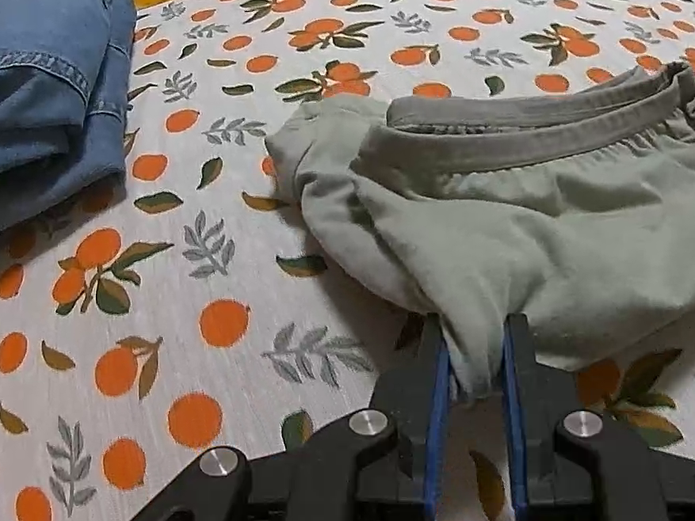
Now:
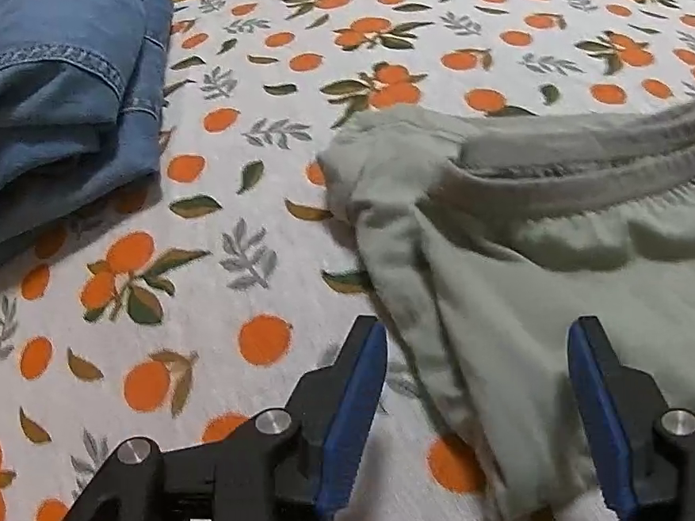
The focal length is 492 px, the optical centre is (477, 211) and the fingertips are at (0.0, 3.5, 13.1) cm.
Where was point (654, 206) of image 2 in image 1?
[582, 162]
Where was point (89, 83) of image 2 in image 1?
[58, 87]
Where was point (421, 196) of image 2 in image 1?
[354, 159]
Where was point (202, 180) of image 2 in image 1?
[164, 177]
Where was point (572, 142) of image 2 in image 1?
[496, 107]
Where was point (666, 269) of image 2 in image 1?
[599, 217]
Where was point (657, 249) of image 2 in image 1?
[588, 200]
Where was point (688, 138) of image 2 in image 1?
[613, 103]
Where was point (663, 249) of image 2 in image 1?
[594, 199]
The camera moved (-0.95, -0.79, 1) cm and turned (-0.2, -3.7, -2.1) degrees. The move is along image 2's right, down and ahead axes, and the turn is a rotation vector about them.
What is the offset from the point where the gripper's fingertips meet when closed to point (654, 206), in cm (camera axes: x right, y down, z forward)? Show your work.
In image 1: (582, 162)
Lens distortion: too large to triangulate
Depth by eye ≈ 18.7 cm
Right of the camera ≈ 7.1 cm
Down from the camera ≈ -0.2 cm
Offset = (right, down, depth) − fingertips = (7.1, -0.2, 18.7) − (0.0, 3.5, 13.1) = (7.1, -3.7, 5.6) cm
Is that point where the fingertips would close? no
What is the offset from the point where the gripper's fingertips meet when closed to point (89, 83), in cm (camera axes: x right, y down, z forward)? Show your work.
In image 1: (58, 87)
Lens distortion: too large to triangulate
Depth by eye ≈ 15.9 cm
Right of the camera ≈ -16.8 cm
Down from the camera ≈ -5.6 cm
Offset = (right, down, depth) − fingertips = (-16.8, -5.6, 15.9) − (0.0, 3.5, 13.1) = (-16.8, -9.1, 2.8) cm
Is that point where the fingertips would close? no
